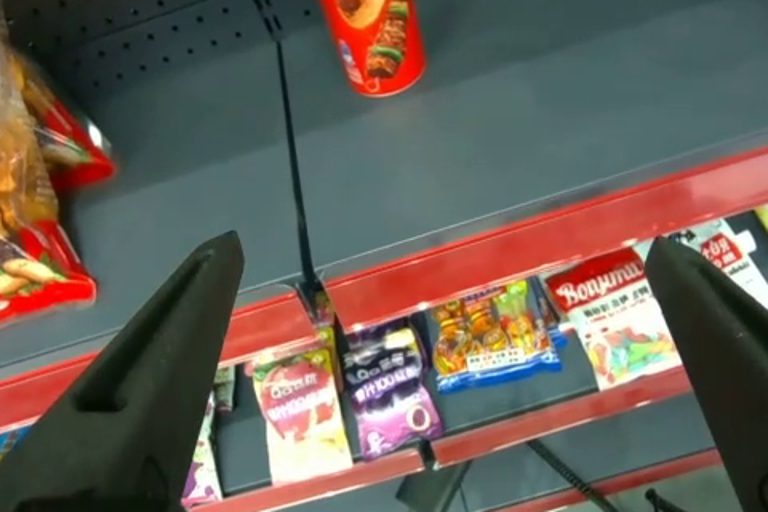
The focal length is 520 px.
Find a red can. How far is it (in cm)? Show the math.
Position in the image: (370, 37)
Opposite edges: (334, 40), (418, 25)
Apparent size = sqrt((418 - 334)^2 + (40 - 25)^2) = 85 px
True size ≈ 6.3 cm
Depth = focal length * true size / apparent size = 520 * 6.3 / 85 = 38.5 cm
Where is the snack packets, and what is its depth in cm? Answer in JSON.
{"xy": [498, 332], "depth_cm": 68.8}
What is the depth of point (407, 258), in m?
0.328
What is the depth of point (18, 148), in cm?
36.7
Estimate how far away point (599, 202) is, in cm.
32.2
